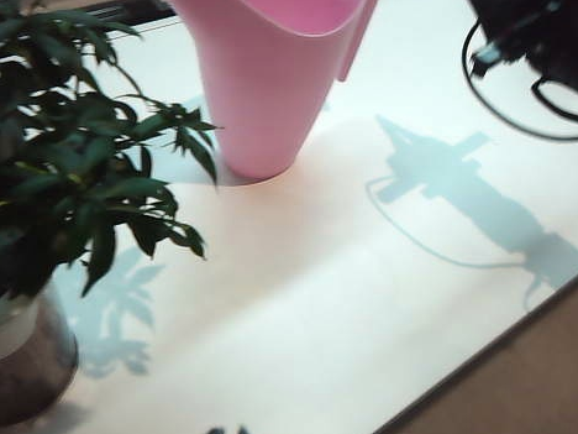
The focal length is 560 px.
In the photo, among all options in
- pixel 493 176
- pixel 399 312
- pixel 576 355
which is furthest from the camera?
pixel 576 355

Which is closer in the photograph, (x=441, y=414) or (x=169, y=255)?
(x=169, y=255)

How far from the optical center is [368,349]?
0.489m

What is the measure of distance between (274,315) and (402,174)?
0.787 ft

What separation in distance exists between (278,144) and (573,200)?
357 millimetres

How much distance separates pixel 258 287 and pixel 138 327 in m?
0.111

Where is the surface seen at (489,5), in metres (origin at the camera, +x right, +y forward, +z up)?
(0.174, 0.494, 0.184)

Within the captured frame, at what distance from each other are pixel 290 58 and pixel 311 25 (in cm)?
11.1

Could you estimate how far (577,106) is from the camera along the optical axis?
771 millimetres

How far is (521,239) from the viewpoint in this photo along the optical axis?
0.599 meters

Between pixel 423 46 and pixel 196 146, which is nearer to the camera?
pixel 196 146

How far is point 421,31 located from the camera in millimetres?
842

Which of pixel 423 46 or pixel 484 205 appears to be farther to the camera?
pixel 423 46

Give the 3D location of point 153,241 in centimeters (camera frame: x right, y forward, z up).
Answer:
(-7.8, 32.4, -1.4)

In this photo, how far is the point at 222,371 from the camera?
458mm

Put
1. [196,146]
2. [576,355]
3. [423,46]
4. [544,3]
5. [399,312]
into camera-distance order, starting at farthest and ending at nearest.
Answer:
[576,355] > [423,46] > [399,312] > [544,3] > [196,146]

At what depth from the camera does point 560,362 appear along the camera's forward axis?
4.618 ft

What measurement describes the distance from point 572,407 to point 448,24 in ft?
3.211

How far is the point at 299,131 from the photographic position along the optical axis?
0.538 m

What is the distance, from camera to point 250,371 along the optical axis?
46.1 cm

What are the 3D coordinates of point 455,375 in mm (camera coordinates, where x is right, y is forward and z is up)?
(145, 491, -138)

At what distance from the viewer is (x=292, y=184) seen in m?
0.604

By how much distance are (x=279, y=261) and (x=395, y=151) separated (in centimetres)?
22.0
